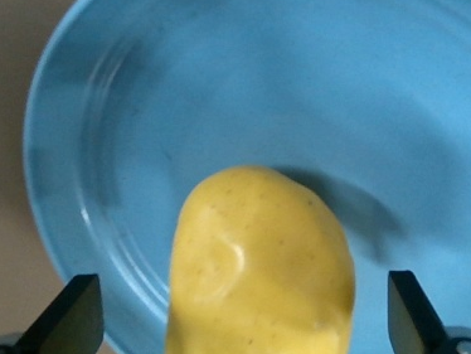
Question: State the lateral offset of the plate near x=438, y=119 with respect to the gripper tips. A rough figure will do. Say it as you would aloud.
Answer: Right by six centimetres.

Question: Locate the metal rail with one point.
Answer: Metal rail not found.

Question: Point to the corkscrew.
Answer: Not in the image.

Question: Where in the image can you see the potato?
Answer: x=263, y=286

